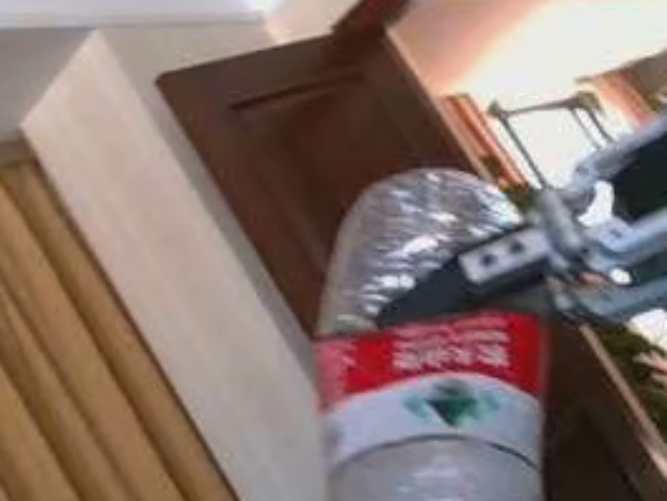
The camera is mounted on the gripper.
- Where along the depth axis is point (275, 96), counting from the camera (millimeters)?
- That's 2608 millimeters.
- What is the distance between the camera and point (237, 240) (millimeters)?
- Around 2404 millimeters.
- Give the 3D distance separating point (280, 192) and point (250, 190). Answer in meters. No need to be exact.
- The distance is about 0.09 meters.
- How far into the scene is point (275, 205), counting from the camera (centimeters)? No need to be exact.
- Close to 239 centimeters.
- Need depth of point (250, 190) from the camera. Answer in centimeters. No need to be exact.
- Maybe 238 centimeters.
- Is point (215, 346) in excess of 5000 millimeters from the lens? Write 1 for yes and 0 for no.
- 0
